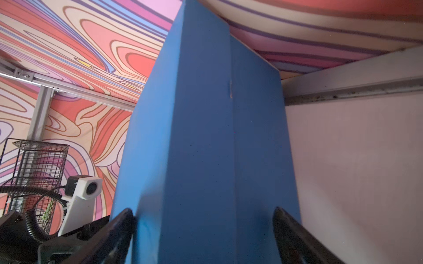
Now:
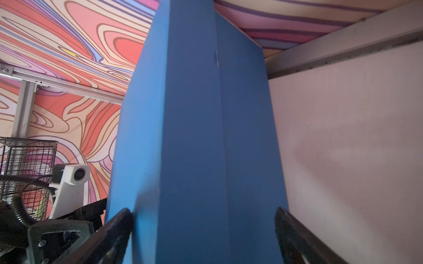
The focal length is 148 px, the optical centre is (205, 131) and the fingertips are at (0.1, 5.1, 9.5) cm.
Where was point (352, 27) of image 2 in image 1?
[388, 56]
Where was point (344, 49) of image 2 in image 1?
[376, 80]
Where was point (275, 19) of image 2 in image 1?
[295, 43]
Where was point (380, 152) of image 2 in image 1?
out of view
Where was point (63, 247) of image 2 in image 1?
out of view
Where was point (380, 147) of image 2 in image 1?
out of view
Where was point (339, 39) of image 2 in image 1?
[371, 68]
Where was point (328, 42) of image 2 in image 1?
[358, 70]
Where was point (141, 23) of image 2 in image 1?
[154, 41]
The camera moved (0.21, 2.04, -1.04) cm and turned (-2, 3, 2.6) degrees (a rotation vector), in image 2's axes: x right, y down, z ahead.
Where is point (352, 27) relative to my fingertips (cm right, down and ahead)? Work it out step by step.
Same point in image 1: (388, 56)
Lens distortion: small
Without the rotation = (388, 56) rotated by (2, -3, -2.6) degrees = (369, 46)
Shift in y = 46 - 27 = 19 px
Pixels from centre = 46 - 131 = -85 px
Depth = (focal length * move down - pixels from centre * move ahead) / shift = (148 * 2.04 - (-85) * (-1.04)) / 19 = (301.92 - 88.4) / 19 = 213.52 / 19 = 11.2 cm
Right of the camera ~ 11.1 cm
Down from the camera ~ -7.4 cm
Offset = (right, down, depth) - fingertips = (11.1, -7.4, 11.2) - (0.1, 5.1, 9.5) = (11.0, -12.5, 1.7) cm
If I closed now, would that point be between the fingertips? no
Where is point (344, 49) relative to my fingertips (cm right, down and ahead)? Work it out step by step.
Same point in image 1: (376, 80)
Lens distortion: small, but non-square pixels can throw off triangulation
Depth ~ 12.1 cm
Right of the camera ~ 11.4 cm
Down from the camera ~ -6.3 cm
Offset = (right, down, depth) - fingertips = (11.4, -6.3, 12.1) - (0.1, 5.1, 9.5) = (11.3, -11.4, 2.6) cm
If I closed now, would that point be between the fingertips? no
